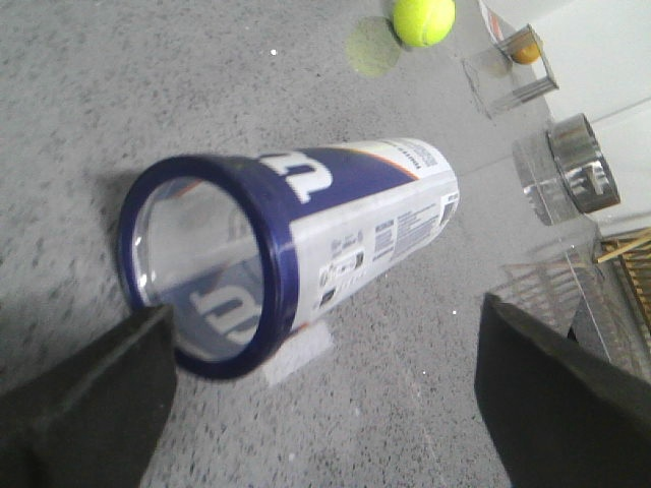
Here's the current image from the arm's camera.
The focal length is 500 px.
Query: Estimate the camera's range to the spot at (97, 118). (in m) Round it. Return JSON.
Result: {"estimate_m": 0.21}
Query: how far between the spot at (457, 320) and the spot at (628, 224)
(in m) Round it. Return JSON.
Result: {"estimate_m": 1.10}
Query: Judging from the image, how far is the spot at (570, 127) from the spot at (459, 245)? (in m) Round it. Return JSON.
Result: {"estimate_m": 0.84}
Query: How far do you reckon the spot at (161, 29) is from the spot at (425, 86)? (in m) Round it. Return JSON.
Result: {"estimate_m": 0.38}
Query: Find the distance between the spot at (161, 29) and the camera. (in m) Round it. Return JSON.
Result: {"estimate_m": 0.26}
Query: How far does the spot at (425, 86) lie from the point of view of this shot? (in m) Round it. Return JSON.
Result: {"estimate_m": 0.58}
